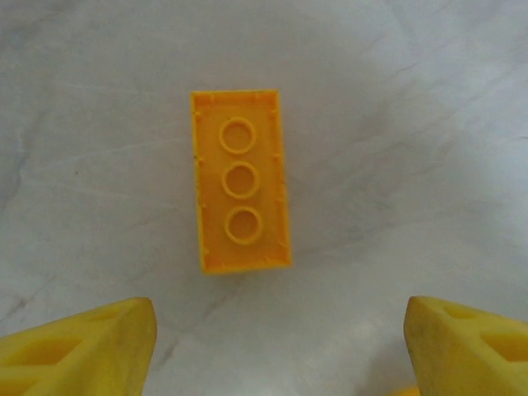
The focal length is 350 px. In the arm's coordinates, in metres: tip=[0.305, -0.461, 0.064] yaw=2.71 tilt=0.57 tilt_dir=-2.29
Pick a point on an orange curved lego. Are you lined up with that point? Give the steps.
Orange curved lego: at (243, 220)
Where the gripper would land: (259, 286)
Offset right in the picture ~ -0.008 m
Offset up in the picture ~ 0.026 m
Picture right, in the arm's axes = (cos(yaw), sin(yaw)) = (cos(2.71), sin(2.71)) = (-0.908, 0.418)
Picture up, in the arm's axes = (-sin(yaw), cos(yaw)) = (-0.418, -0.908)
Move = offset right * picture right + offset up * picture up = -0.008 * (-0.908, 0.418) + 0.026 * (-0.418, -0.908) = (-0.004, -0.027) m
Goal = tip + move = (0.305, -0.461) + (-0.004, -0.027) = (0.301, -0.488) m
Length of the move = sqrt((-0.004)**2 + (-0.027)**2) = 0.027 m
Lined up (within 0.02 m)? 0.027 >= 0.02, so no
